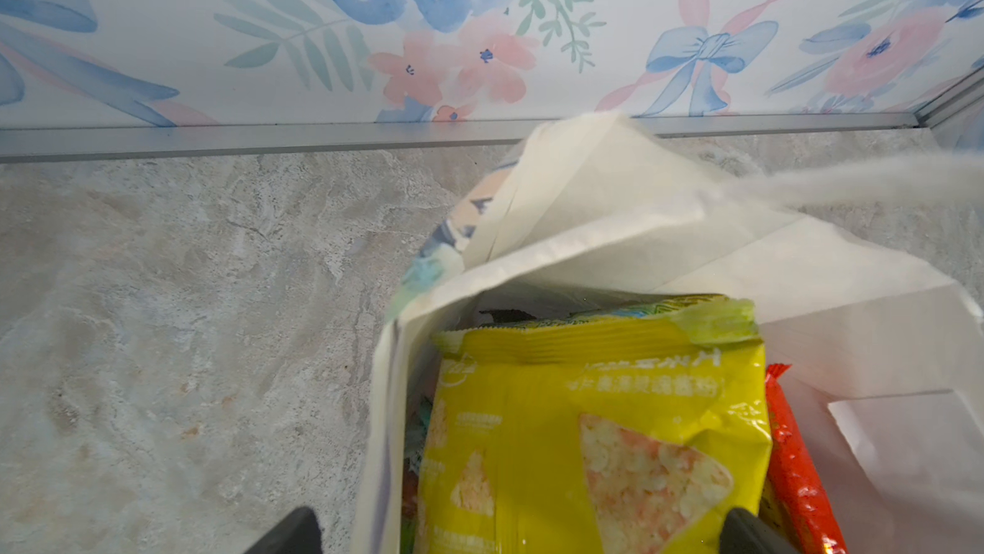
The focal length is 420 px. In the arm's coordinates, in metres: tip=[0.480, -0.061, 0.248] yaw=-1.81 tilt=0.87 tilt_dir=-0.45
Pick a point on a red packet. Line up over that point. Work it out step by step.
Red packet: pixel (804, 489)
Where the gripper would land: (442, 487)
Offset right in the picture ≈ 0.113 m
Offset up in the picture ≈ 0.005 m
Picture right, in the arm's axes = (cos(yaw), sin(yaw)) = (cos(-1.81), sin(-1.81)) = (-0.237, -0.972)
Picture up, in the arm's axes = (-sin(yaw), cos(yaw)) = (0.972, -0.237)
Move = offset right * picture right + offset up * picture up = 0.113 * (-0.237, -0.972) + 0.005 * (0.972, -0.237) = (-0.022, -0.111) m
Target = tip + move = (0.480, -0.061) + (-0.022, -0.111) = (0.458, -0.172) m
Length of the move = sqrt((-0.022)^2 + (-0.111)^2) = 0.113 m
Already lined up (within 0.02 m)? 0.113 >= 0.02, so no
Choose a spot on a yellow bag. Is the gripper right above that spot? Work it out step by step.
Yellow bag: pixel (583, 456)
Where the gripper would land: (442, 487)
Offset right in the picture ≈ 0.024 m
Offset up in the picture ≈ 0.015 m
Picture right, in the arm's axes = (cos(yaw), sin(yaw)) = (cos(-1.81), sin(-1.81)) = (-0.237, -0.972)
Picture up, in the arm's axes = (-sin(yaw), cos(yaw)) = (0.972, -0.237)
Move = offset right * picture right + offset up * picture up = 0.024 * (-0.237, -0.972) + 0.015 * (0.972, -0.237) = (0.009, -0.027) m
Target = tip + move = (0.480, -0.061) + (0.009, -0.027) = (0.489, -0.088) m
Length of the move = sqrt(0.009^2 + (-0.027)^2) = 0.028 m
Lined up (within 0.02 m)? 0.028 >= 0.02, so no
